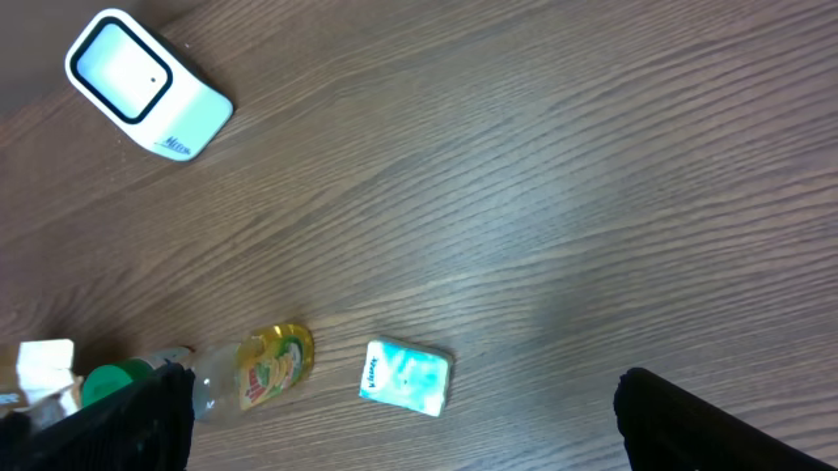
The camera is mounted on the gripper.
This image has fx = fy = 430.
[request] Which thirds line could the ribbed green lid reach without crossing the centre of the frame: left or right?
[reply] Left
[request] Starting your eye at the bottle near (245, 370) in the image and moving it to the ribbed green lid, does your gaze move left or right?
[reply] Left
